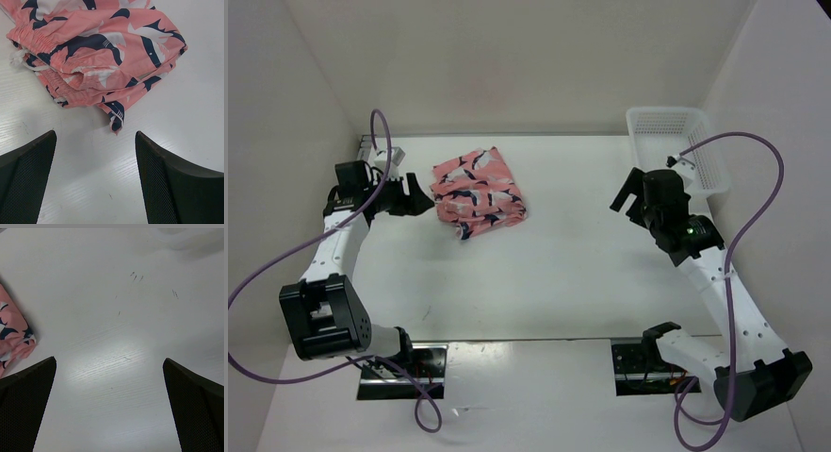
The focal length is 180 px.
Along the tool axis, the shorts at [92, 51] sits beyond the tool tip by 16.7 cm.
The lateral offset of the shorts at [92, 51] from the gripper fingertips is 0.9 cm to the left.
